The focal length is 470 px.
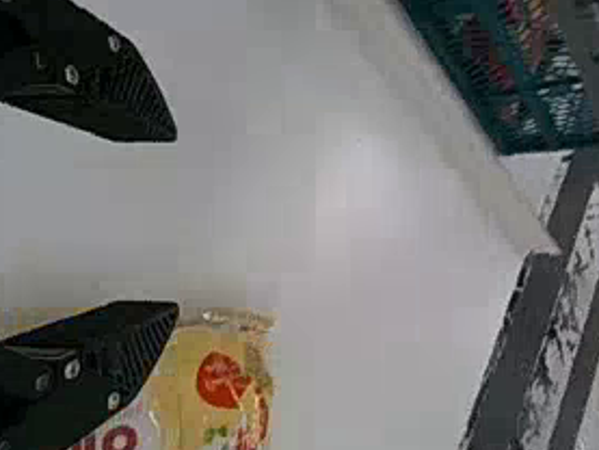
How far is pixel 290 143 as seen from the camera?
0.366m

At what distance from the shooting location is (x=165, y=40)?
0.304 metres

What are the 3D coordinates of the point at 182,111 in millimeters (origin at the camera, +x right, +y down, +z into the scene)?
(-76, -75, 315)

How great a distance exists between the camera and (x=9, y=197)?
26.2 centimetres

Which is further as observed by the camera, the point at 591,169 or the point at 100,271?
the point at 591,169

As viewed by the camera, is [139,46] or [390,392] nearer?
[139,46]

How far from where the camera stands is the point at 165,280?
312 millimetres

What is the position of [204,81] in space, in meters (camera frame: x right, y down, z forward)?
(-0.064, -0.097, 0.321)

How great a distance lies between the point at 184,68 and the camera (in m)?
0.312

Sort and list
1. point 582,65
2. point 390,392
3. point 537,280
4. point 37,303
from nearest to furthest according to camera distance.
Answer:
point 37,303 < point 582,65 < point 390,392 < point 537,280

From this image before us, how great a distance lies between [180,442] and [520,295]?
2082 millimetres

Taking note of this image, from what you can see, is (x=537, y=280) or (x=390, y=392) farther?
(x=537, y=280)

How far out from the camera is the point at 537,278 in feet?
6.980

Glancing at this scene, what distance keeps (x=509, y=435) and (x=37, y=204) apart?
2303 mm

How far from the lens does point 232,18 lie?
1.082 ft

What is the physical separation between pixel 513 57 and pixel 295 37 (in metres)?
0.196

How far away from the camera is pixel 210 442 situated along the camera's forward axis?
26.8 cm

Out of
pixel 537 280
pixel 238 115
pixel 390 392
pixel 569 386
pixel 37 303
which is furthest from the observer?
pixel 569 386

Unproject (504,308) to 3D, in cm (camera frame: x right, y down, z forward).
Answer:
(25.5, 10.3, 56.5)

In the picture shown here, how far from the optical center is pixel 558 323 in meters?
2.288

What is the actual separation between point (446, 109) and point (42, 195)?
339 mm

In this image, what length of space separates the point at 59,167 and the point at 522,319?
2176mm

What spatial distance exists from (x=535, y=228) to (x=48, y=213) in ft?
1.625
